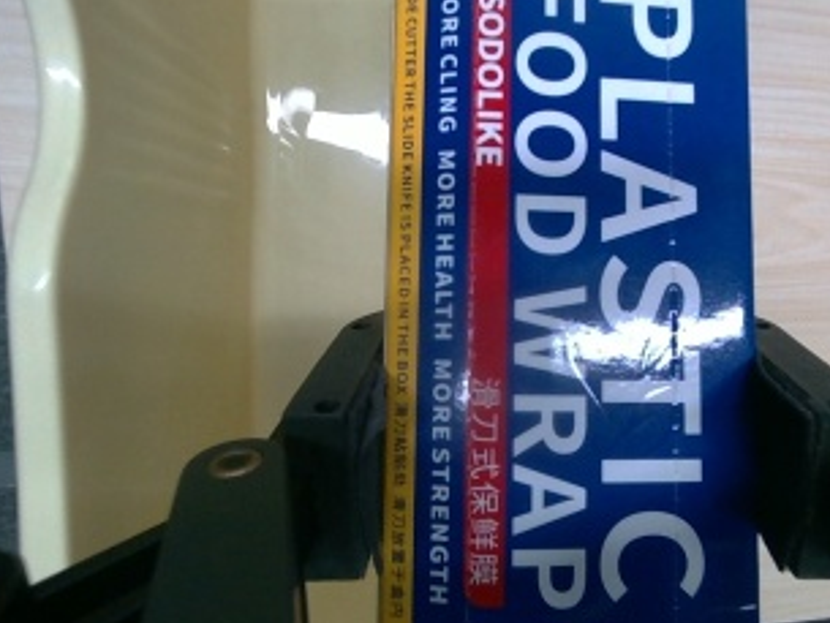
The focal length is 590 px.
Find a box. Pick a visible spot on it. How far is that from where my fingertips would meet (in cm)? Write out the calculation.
Where the fingertips would meet: pixel (546, 355), depth: about 11.4 cm
Box: pixel (570, 534), depth: about 8.2 cm
Ahead = object depth - fingertip depth = 8.2 - 11.4 = -3.2 cm
Right of the fingertips: about 0.1 cm
Down from the fingertips: about 2.3 cm
Straight-line distance = sqrt(ahead^2 + right^2 + down^2) = sqrt((-3.2)^2 + 0.1^2 + 2.3^2) = 3.9 cm
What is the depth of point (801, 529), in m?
0.076
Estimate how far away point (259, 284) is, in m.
0.278
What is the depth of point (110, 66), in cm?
15.1
